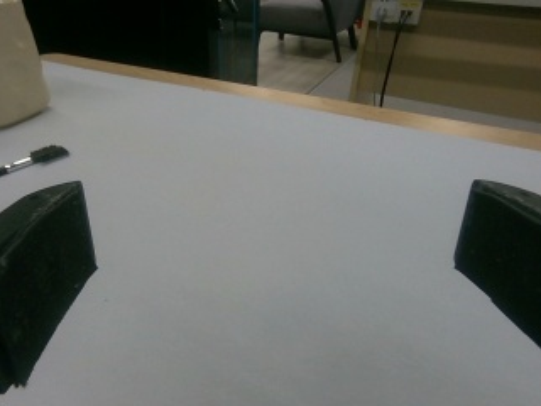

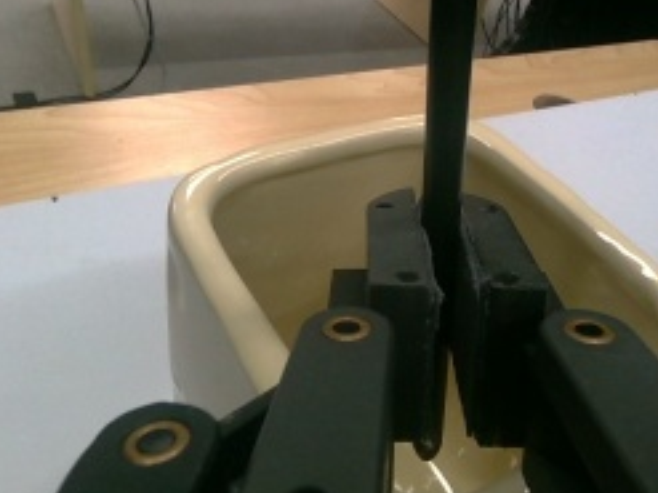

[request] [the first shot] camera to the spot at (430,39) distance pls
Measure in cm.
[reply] 136.1 cm
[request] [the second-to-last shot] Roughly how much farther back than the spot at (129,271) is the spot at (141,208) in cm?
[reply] 4.9 cm
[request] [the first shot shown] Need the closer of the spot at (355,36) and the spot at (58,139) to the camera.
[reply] the spot at (58,139)
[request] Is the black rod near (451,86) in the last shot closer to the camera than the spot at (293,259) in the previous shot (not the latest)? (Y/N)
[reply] Y
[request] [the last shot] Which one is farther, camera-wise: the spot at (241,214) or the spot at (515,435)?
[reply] the spot at (241,214)
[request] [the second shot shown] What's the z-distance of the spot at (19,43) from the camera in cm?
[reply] 168.9 cm
